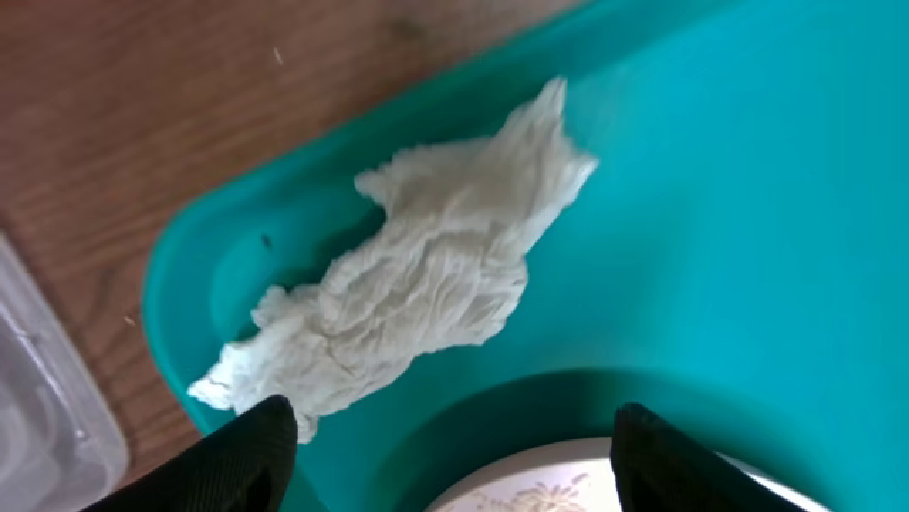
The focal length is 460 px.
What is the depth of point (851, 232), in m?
0.135
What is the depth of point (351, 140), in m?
0.134
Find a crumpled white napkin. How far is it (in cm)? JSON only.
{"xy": [425, 263], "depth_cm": 13.6}
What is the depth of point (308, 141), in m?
0.139
